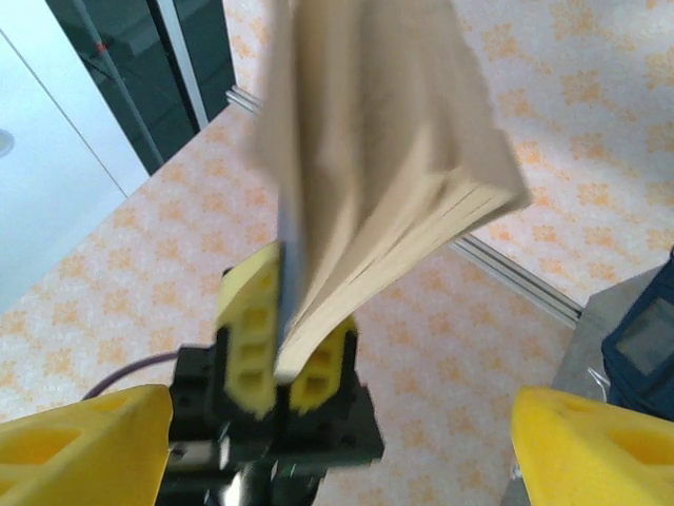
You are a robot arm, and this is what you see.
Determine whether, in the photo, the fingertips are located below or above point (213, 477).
above
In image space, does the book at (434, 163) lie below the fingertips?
no
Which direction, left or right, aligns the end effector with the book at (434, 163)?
right
